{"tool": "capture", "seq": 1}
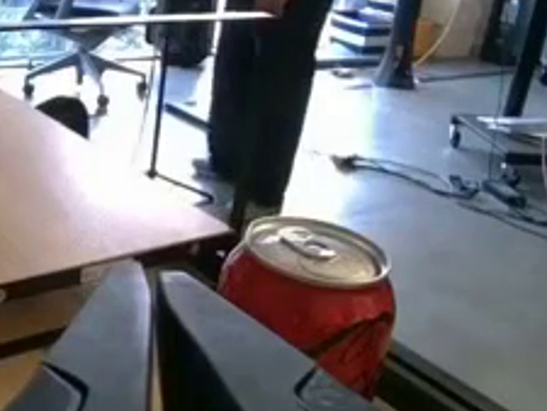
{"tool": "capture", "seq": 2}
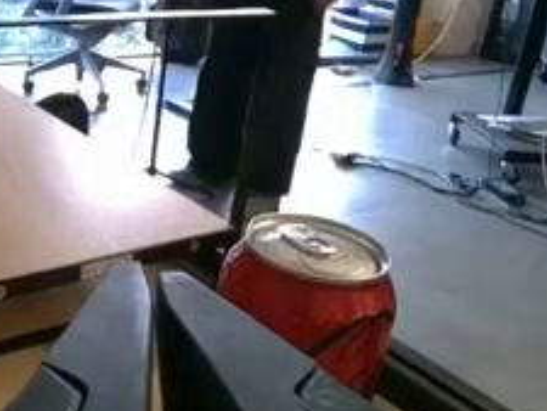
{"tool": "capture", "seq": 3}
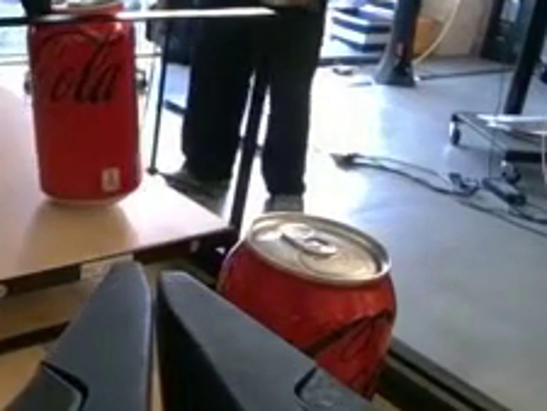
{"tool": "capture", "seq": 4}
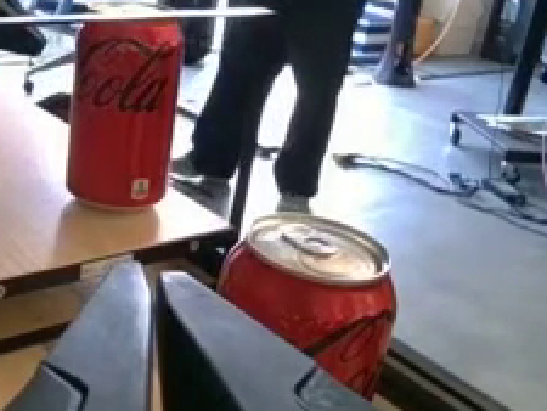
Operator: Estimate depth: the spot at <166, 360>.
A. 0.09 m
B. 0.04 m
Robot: A.
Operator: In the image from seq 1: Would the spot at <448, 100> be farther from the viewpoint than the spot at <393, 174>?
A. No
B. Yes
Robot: B.
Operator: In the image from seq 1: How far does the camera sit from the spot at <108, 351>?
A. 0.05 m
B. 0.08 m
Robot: B.
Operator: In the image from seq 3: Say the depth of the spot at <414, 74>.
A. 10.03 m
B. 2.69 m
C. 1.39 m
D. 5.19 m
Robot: D.
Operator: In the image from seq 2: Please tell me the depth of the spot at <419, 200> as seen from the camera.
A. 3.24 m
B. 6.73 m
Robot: A.
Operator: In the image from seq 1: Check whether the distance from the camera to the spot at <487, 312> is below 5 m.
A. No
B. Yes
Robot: B.
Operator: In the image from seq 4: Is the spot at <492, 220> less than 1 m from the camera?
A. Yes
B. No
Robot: B.
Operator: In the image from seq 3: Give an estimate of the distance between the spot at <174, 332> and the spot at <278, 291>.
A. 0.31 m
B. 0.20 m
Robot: B.
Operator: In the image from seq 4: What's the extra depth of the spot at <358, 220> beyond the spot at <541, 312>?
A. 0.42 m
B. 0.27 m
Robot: A.
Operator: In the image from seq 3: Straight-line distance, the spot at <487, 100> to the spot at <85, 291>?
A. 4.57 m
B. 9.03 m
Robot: A.
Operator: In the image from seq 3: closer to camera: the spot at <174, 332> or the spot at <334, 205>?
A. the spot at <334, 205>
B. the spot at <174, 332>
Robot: B.
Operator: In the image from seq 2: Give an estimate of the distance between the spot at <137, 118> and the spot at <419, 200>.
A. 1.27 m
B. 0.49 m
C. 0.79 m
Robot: A.
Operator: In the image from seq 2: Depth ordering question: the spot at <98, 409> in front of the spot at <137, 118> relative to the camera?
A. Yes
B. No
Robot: A.
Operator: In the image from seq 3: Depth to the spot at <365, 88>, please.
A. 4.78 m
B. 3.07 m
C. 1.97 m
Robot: A.
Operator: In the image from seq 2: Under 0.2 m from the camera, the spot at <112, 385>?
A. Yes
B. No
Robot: A.
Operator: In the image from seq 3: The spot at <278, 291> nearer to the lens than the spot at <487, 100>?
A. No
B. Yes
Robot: B.
